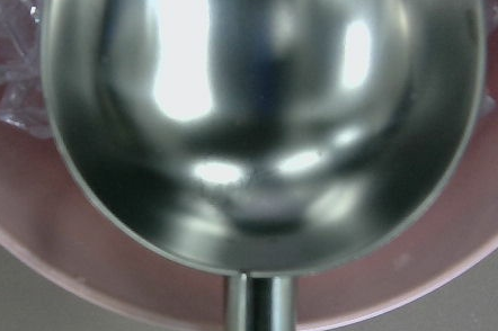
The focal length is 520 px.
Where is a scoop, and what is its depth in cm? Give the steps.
Pixel: (261, 77)
Endpoints: (76, 179), (447, 179)
Apparent span = 447 - 76 = 371 px
Actual span ≈ 8.5 cm
Depth = focal length × actual span / apparent span = 520 × 8.5 / 371 = 11.9 cm
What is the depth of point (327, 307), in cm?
16.5
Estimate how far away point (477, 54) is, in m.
0.12
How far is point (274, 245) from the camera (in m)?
0.11
